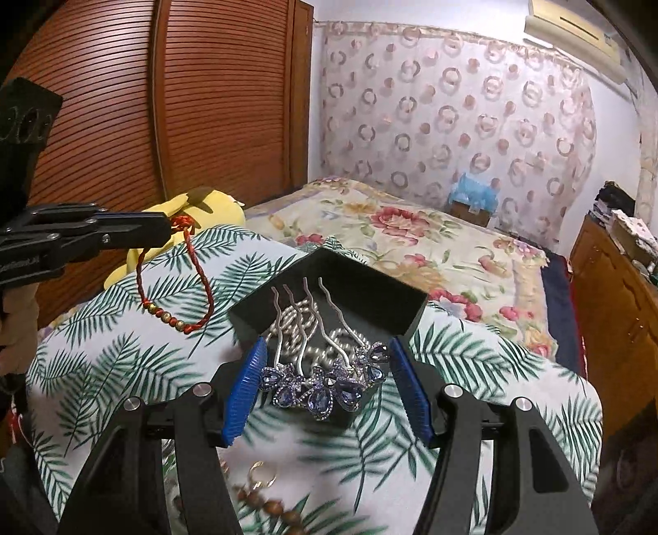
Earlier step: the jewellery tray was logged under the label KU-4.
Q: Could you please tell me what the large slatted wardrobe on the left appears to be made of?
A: It appears to be made of wood.
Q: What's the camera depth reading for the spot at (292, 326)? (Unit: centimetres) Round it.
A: Approximately 24 cm.
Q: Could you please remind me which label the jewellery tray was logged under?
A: KU-4
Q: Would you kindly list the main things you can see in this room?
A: Bed, wardrobe, curtain, air conditioner, box, jewellery, cabinet
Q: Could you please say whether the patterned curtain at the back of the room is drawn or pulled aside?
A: The curtain is drawn across.
